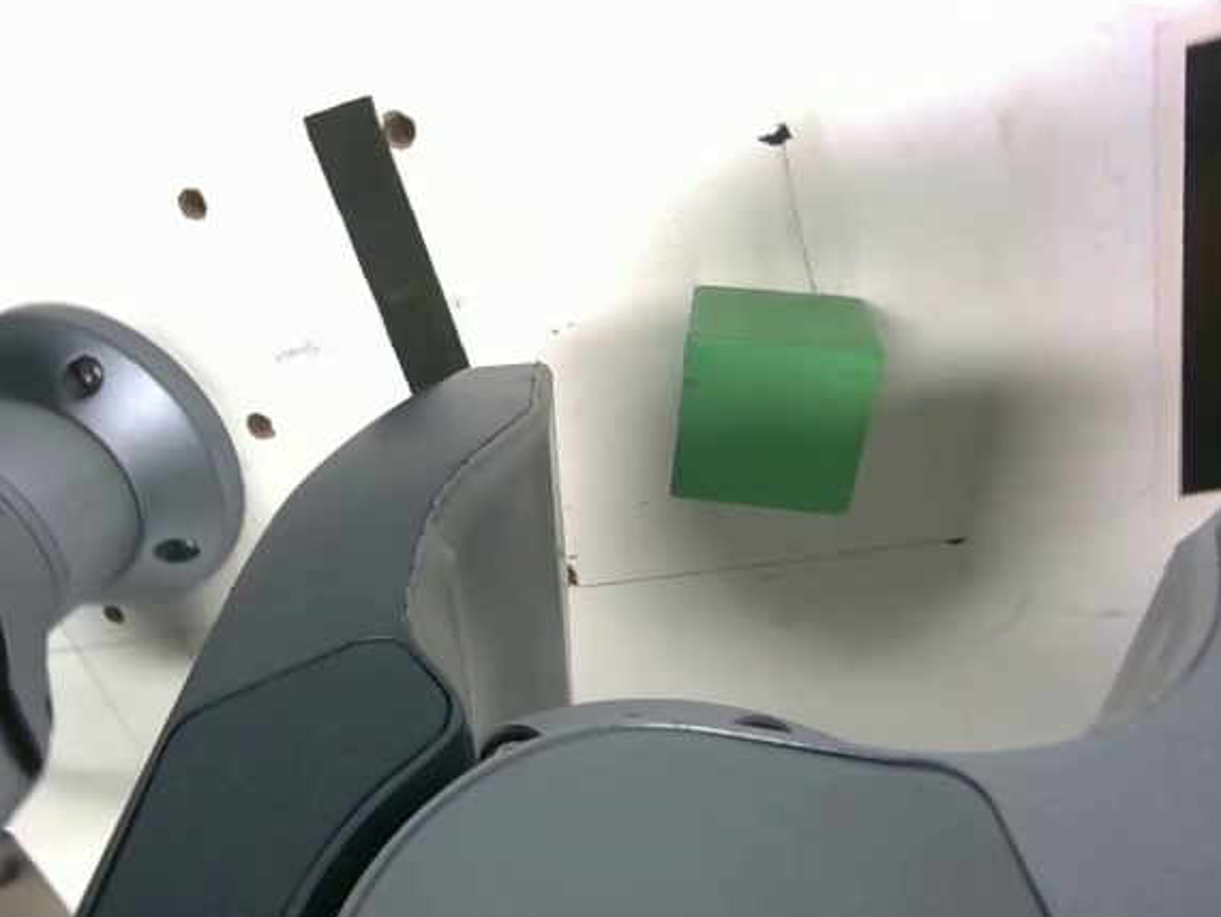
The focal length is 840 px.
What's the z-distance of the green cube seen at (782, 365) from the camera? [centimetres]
17.4 cm.
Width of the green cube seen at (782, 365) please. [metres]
Something like 0.039 m.
